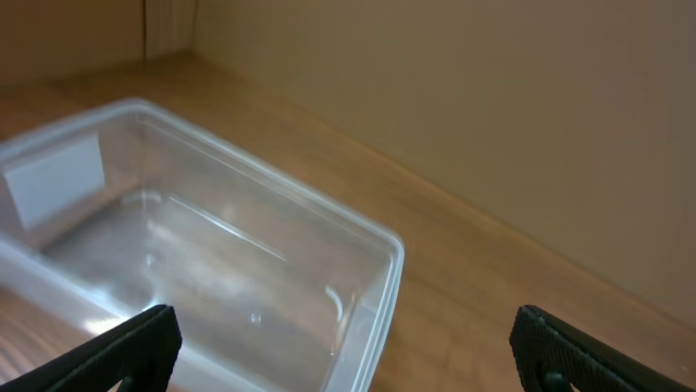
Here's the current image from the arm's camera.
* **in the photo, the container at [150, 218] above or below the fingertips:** above
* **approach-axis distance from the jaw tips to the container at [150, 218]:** 25.5cm
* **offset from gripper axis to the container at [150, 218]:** 21.3cm to the left, then 11.3cm down
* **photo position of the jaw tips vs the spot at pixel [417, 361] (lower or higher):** higher
